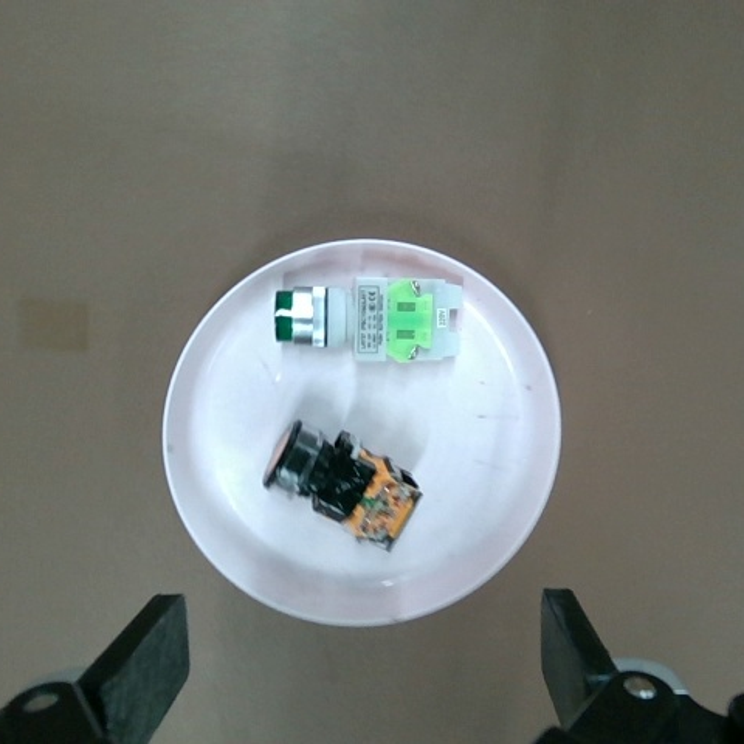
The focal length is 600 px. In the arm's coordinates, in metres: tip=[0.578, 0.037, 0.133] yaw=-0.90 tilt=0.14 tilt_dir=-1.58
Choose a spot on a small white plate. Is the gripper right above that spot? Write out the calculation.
Small white plate: pixel (470, 422)
Going straight down, the gripper lands at: (355, 476)
Gap right in the picture ≈ 0.059 m
Gap up in the picture ≈ 0.015 m
Picture right, in the arm's axes = (cos(yaw), sin(yaw)) = (cos(-0.90), sin(-0.90)) = (0.622, -0.783)
Picture up, in the arm's axes = (-sin(yaw), cos(yaw)) = (0.783, 0.622)
Move = gap right · picture right + gap up · picture up = 0.059 · (0.622, -0.783) + 0.015 · (0.783, 0.622) = (0.048, -0.037) m
New position = tip + move = (0.578, 0.037) + (0.048, -0.037) = (0.626, 0.000) m
Distance to move = √(0.048² + (-0.037)²) = 0.061 m
Lined up (within 0.02 m)? 0.061 ≥ 0.02, so no
